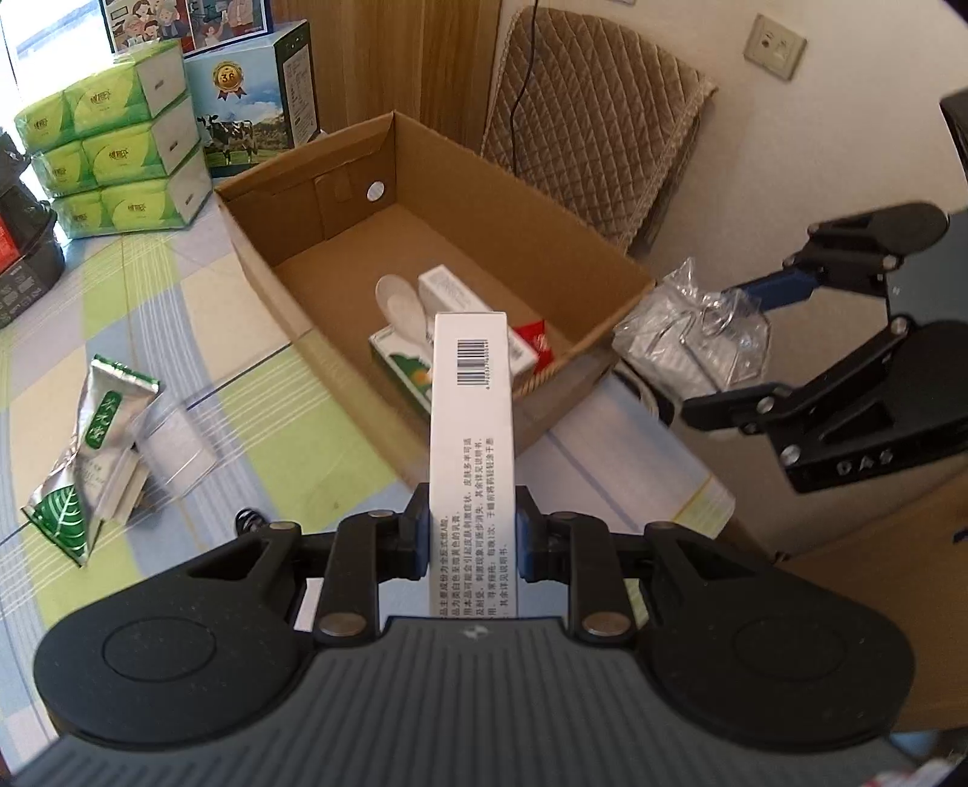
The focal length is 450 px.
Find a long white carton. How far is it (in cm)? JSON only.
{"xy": [472, 424], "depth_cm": 14.3}
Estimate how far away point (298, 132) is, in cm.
53.2
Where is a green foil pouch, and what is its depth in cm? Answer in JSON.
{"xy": [91, 454], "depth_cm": 28.7}
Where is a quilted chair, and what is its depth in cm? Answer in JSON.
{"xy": [593, 134], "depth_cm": 69.8}
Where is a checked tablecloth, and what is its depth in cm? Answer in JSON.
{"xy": [182, 303], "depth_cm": 42.4}
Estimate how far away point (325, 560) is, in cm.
9.2
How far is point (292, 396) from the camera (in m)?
0.38
